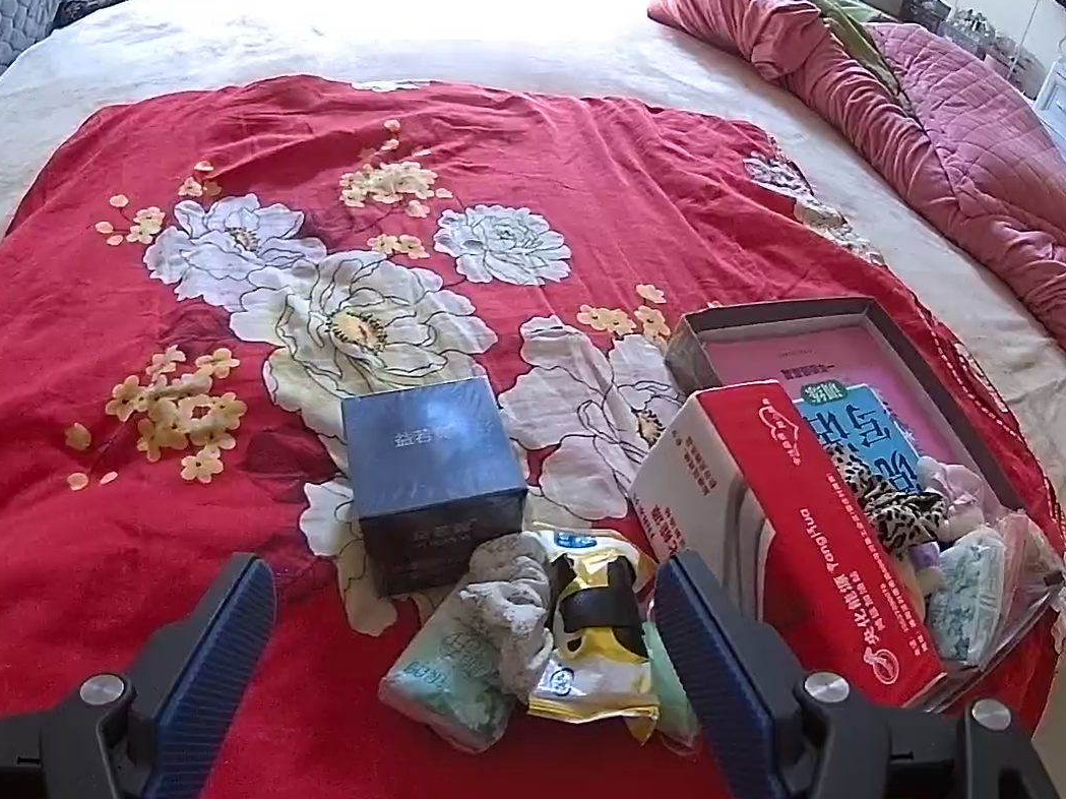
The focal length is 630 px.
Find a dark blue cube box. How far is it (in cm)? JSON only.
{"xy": [431, 479], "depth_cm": 26.4}
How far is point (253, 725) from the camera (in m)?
0.237
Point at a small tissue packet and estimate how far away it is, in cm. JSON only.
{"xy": [967, 589], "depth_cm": 24.8}
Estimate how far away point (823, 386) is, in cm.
41.3
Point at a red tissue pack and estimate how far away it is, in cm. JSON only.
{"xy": [811, 550], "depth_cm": 22.9}
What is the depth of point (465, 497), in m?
0.258
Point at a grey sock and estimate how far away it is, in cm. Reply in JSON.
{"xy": [516, 600], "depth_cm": 25.2}
